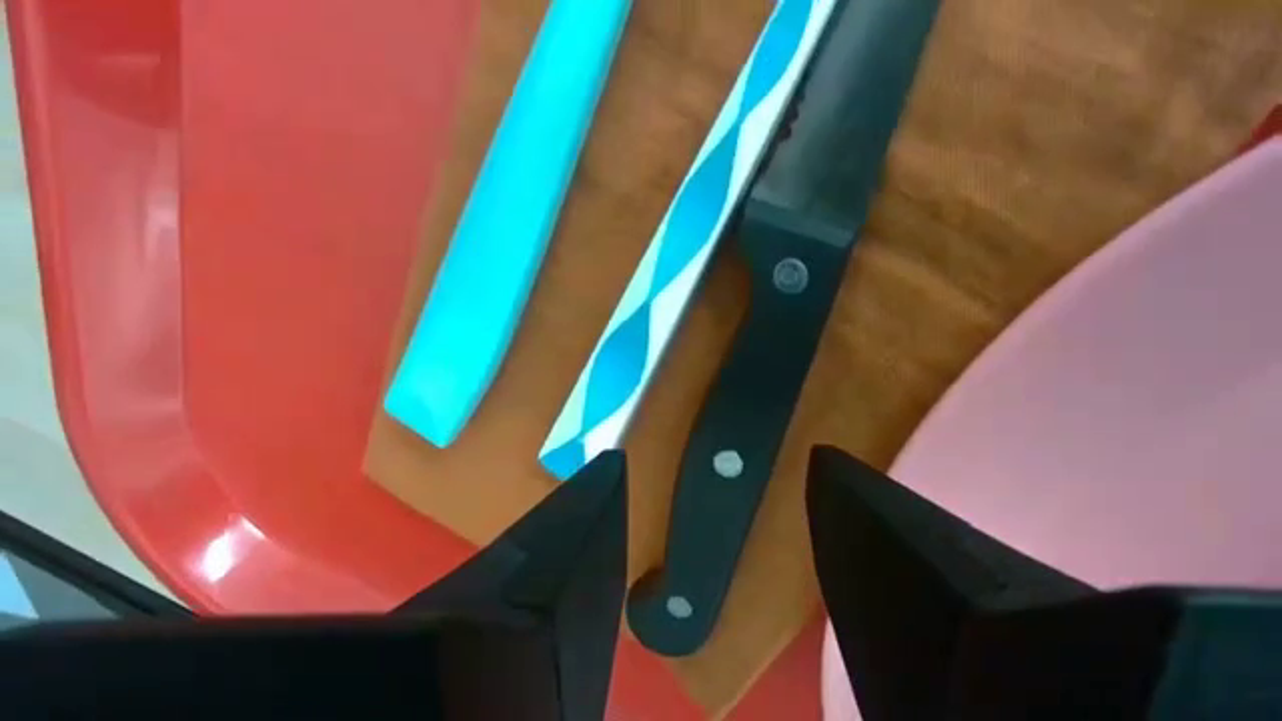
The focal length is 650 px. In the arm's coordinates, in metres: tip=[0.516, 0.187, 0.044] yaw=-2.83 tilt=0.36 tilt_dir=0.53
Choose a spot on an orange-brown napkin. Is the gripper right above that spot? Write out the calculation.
Orange-brown napkin: pixel (1002, 181)
Where the gripper would land: (741, 422)
Offset right in the image ≈ 0.036 m
Offset up in the image ≈ 0.047 m
Image right, in the arm's axes = (cos(yaw), sin(yaw)) = (cos(-2.83), sin(-2.83)) = (-0.952, -0.307)
Image up, in the arm's axes = (-sin(yaw), cos(yaw)) = (0.307, -0.952)
Move = offset right · image right + offset up · image up = 0.036 · (-0.952, -0.307) + 0.047 · (0.307, -0.952) = (-0.020, -0.056) m
New position = tip + move = (0.516, 0.187) + (-0.020, -0.056) = (0.496, 0.131) m
Length of the move = √((-0.020)² + (-0.056)²) = 0.059 m
Lined up (within 0.02 m)? 0.059 ≥ 0.02, so no
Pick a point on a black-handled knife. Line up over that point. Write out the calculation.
Black-handled knife: pixel (772, 319)
Where the gripper would land: (741, 422)
Offset right in the image ≈ 0.004 m
Offset up in the image ≈ 0.022 m
Image right, in the arm's axes = (cos(yaw), sin(yaw)) = (cos(-2.83), sin(-2.83)) = (-0.952, -0.307)
Image up, in the arm's axes = (-sin(yaw), cos(yaw)) = (0.307, -0.952)
Move = offset right · image right + offset up · image up = 0.004 · (-0.952, -0.307) + 0.022 · (0.307, -0.952) = (0.003, -0.022) m
New position = tip + move = (0.516, 0.187) + (0.003, -0.022) = (0.519, 0.165) m
Length of the move = √(0.003² + (-0.022)²) = 0.022 m
Lined up before moving (within 0.02 m)? 0.022 ≥ 0.02, so no
